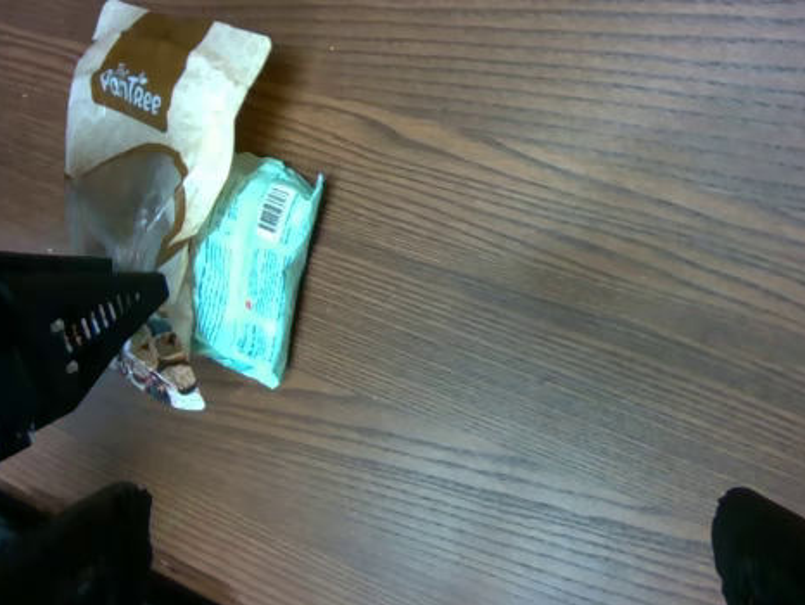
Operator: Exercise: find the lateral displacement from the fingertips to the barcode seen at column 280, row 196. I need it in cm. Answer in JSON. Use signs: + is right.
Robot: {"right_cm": -9.1}
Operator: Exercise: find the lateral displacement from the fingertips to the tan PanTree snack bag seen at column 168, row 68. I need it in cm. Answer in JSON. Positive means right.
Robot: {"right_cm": -15.0}
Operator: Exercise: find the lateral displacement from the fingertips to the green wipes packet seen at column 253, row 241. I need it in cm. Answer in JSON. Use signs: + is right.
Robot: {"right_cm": -10.8}
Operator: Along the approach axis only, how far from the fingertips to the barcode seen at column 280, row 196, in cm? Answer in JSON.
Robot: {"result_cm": 22.8}
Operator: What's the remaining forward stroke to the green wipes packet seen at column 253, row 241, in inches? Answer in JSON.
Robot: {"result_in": 8.9}
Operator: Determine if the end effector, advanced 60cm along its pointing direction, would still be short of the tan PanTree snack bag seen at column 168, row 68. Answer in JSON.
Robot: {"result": false}
